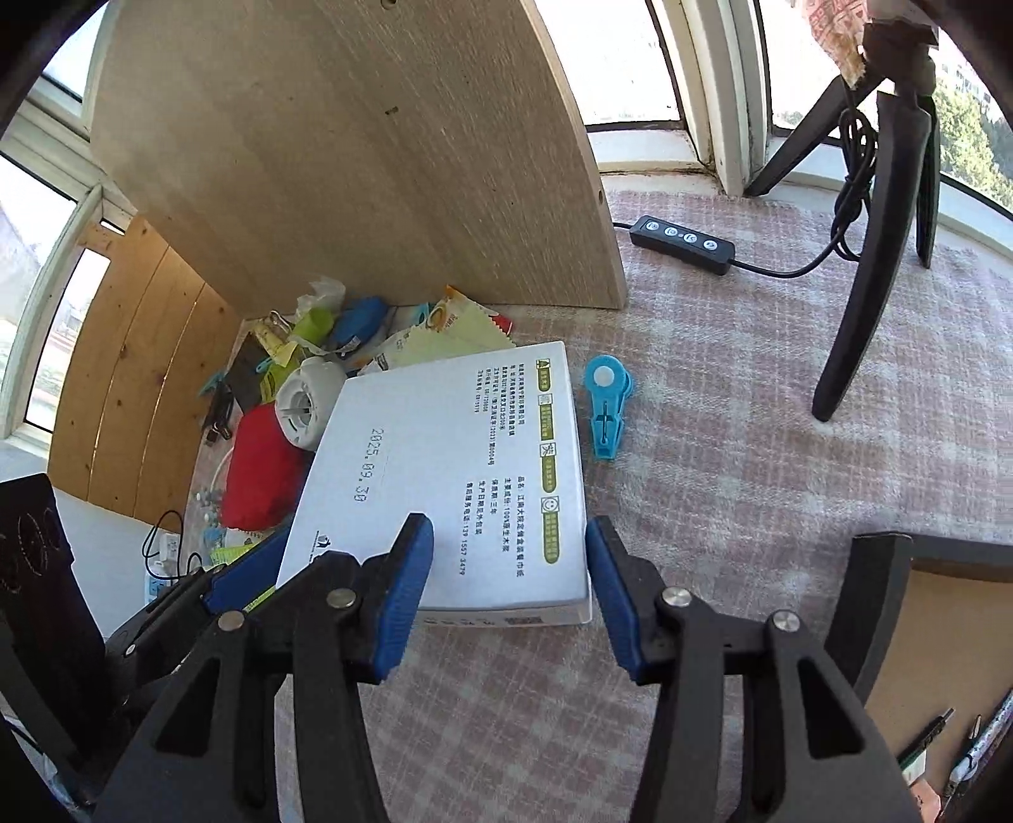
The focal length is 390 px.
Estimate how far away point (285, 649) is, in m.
0.06
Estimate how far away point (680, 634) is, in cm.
6.4
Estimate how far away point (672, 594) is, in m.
0.08
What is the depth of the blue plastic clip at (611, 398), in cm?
19.9
